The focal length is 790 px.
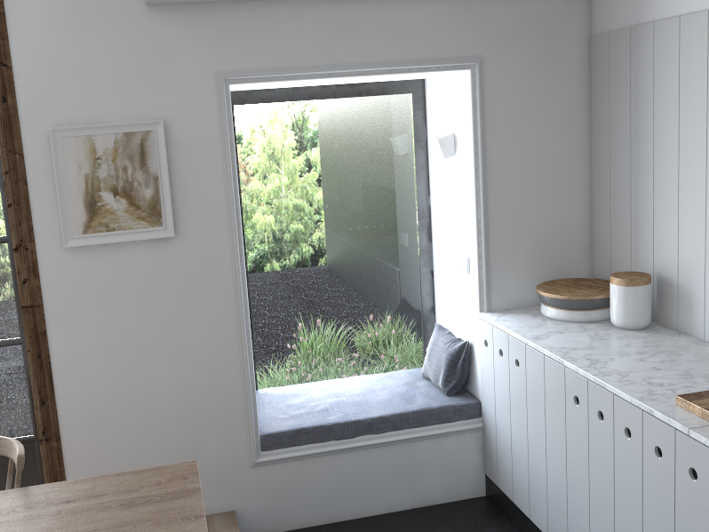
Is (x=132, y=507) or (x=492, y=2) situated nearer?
(x=132, y=507)

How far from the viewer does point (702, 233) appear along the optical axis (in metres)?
2.94

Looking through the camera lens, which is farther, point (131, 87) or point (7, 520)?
point (131, 87)

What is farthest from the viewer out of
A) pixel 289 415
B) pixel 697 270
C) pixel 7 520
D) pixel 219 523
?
pixel 289 415

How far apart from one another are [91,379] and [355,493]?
4.21 feet

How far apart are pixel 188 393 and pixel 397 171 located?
5.04 ft

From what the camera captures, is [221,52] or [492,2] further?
[492,2]

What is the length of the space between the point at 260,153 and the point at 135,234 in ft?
2.99

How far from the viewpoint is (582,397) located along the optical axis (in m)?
2.77

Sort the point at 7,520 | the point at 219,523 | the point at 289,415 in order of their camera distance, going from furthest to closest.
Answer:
the point at 289,415, the point at 219,523, the point at 7,520

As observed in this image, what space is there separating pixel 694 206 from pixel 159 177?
2047mm

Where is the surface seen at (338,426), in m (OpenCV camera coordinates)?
(-0.07, 0.72, 3.52)

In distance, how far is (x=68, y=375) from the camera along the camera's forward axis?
10.4ft

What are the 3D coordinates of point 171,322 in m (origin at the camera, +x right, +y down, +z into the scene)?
(-0.76, 0.24, 3.24)

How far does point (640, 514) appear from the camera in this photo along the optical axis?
250 centimetres

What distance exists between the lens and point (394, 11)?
3.26 meters

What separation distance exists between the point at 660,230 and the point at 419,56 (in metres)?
1.21

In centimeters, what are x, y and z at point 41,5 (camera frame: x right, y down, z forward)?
(-119, -99, 291)

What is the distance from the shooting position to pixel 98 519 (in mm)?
1888

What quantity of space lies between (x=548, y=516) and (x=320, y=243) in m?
1.66

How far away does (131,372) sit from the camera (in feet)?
10.6

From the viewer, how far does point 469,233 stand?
360 cm

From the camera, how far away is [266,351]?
398cm
